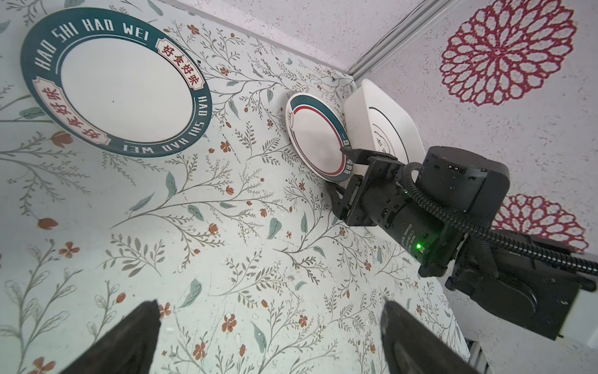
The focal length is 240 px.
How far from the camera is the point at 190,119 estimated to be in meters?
0.281

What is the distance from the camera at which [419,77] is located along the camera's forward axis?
2.175 feet

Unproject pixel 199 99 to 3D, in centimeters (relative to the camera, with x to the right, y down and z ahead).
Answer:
(-13.4, -11.0, 30.0)

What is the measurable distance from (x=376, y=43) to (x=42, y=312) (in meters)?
0.801

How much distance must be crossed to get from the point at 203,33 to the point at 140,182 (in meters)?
0.255

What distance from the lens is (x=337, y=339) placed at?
1.108ft

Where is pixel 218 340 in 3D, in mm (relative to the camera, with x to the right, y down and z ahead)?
(-81, 142, 229)

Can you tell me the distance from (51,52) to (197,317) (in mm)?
282

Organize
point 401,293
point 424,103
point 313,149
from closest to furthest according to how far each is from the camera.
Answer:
point 313,149 → point 401,293 → point 424,103

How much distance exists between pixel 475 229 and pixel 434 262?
0.048 metres

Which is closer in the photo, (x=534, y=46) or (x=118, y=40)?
(x=118, y=40)

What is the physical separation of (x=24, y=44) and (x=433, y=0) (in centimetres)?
75.8

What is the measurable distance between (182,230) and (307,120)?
0.997 feet

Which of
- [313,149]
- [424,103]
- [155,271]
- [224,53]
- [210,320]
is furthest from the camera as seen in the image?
[424,103]

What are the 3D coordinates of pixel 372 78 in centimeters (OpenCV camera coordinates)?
(22.1, -31.5, 74.3)

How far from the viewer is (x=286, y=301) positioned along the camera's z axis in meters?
0.298

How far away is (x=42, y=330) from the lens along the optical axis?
0.150 m

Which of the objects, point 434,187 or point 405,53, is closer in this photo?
point 434,187

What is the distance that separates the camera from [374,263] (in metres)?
0.454

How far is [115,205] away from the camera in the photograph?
0.202 meters

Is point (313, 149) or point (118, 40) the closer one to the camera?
point (118, 40)

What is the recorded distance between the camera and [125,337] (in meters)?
0.070

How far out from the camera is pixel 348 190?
1.195ft
